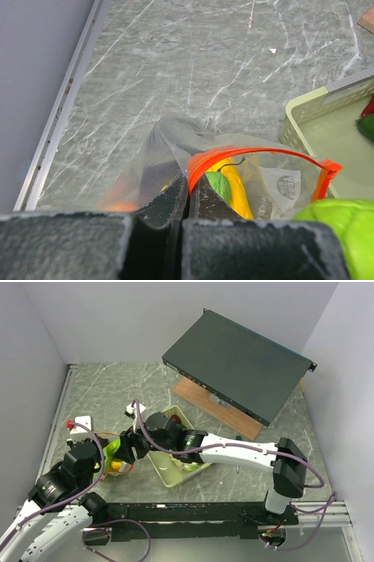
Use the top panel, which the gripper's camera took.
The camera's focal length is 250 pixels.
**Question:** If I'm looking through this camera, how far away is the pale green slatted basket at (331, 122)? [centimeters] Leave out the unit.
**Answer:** 37

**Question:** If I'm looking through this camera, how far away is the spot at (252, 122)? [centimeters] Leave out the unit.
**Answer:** 39

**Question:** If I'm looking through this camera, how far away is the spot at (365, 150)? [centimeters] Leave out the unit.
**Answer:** 35

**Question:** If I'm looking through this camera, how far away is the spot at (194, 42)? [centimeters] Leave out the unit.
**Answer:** 46

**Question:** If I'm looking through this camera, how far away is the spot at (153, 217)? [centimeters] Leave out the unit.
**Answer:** 8

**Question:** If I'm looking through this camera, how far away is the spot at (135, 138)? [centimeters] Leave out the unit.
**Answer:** 40

